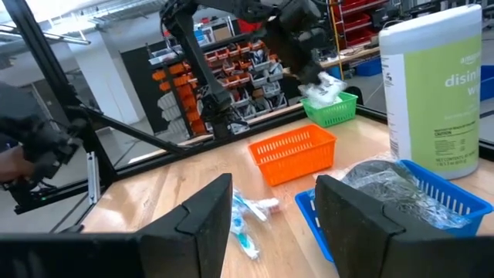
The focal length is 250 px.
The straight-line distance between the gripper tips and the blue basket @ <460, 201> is 23.9 centimetres.
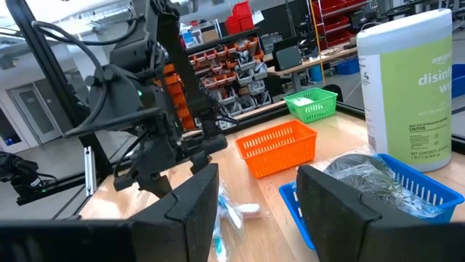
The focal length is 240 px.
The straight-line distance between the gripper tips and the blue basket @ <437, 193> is 23.8 centimetres.
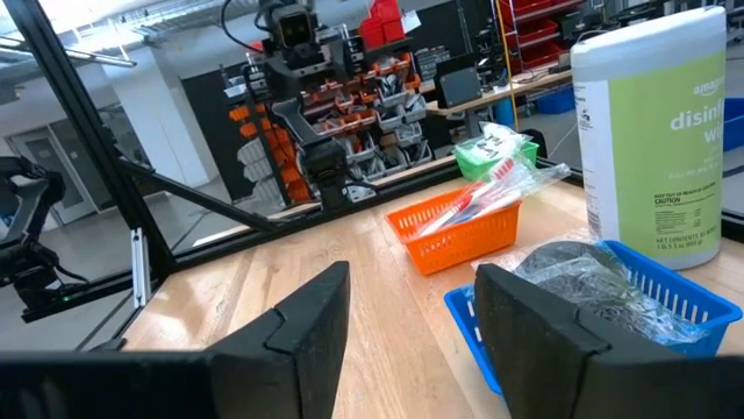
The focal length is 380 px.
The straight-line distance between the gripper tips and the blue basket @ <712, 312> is 23.2 centimetres.
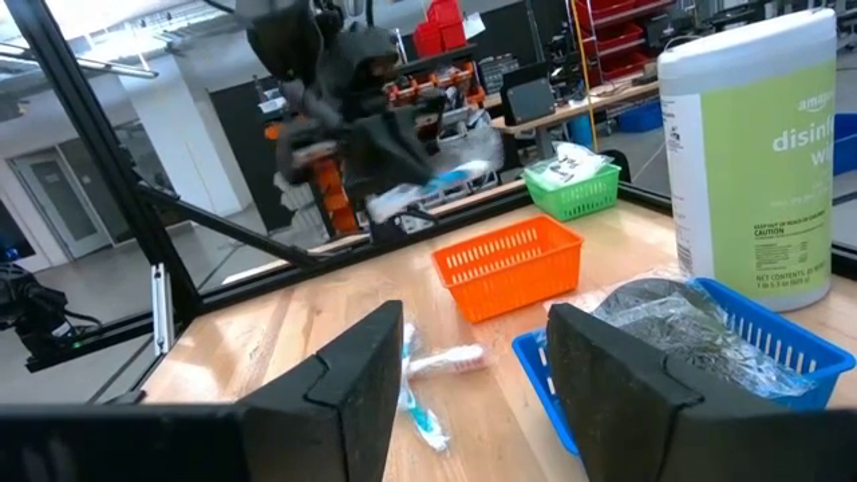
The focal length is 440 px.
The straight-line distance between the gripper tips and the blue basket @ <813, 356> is 23.3 centimetres.
